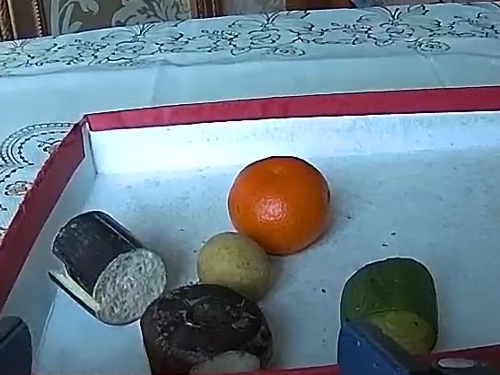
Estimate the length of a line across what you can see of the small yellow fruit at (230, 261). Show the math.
Actual size ≈ 2.8 cm
Endpoints: (199, 251), (271, 274)
Size in pixels = √((271 − 199)² + (274 − 251)²) = 76 px
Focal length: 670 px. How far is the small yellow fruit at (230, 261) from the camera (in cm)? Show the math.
Depth = focal length × actual size / size in pixels = 670 × 2.8 / 76 = 24.7 cm
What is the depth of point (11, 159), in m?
0.400
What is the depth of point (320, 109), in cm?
34.6
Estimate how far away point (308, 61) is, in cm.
50.3
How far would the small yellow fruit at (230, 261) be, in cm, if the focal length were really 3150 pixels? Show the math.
Depth = focal length × actual size / size in pixels = 3150 × 2.8 / 76 = 116.1 cm
